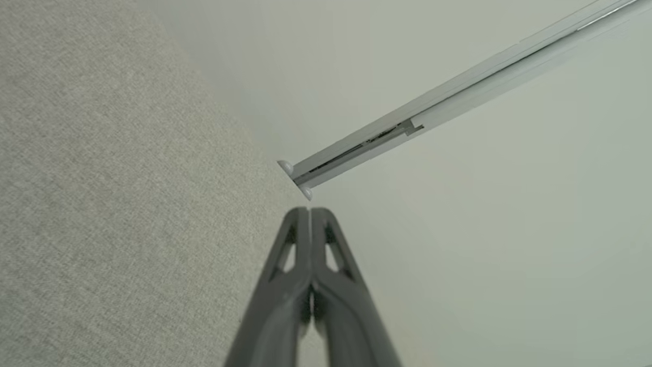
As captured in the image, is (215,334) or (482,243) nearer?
(215,334)

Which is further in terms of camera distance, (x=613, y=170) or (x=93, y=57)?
(x=613, y=170)

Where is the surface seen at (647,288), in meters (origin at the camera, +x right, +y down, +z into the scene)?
(0.789, 0.257, 0.952)

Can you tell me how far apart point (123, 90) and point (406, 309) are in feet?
3.014

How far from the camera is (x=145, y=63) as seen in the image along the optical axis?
30.2 cm

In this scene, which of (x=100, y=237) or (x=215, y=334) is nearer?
(x=100, y=237)

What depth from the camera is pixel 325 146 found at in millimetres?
790

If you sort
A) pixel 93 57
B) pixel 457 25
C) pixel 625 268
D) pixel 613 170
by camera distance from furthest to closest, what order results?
1. pixel 625 268
2. pixel 613 170
3. pixel 457 25
4. pixel 93 57

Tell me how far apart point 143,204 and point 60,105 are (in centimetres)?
6.9

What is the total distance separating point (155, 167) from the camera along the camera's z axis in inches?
9.85

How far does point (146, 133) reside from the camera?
25.9 cm

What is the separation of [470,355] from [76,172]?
117.1cm

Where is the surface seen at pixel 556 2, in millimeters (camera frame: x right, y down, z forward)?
(375, -294, 643)

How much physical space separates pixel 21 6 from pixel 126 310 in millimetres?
186

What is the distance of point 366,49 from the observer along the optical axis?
2.258ft

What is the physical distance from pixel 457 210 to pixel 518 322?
1.379 feet

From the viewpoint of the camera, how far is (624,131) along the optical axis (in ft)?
2.457

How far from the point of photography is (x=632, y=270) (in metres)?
0.926

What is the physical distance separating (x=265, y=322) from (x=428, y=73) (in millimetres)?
704

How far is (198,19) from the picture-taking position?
66.5 cm

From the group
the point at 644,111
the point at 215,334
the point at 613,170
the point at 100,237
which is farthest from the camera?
the point at 613,170

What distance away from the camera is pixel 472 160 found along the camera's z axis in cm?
79.3

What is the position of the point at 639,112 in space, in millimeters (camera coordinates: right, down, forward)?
(581, -132, 728)
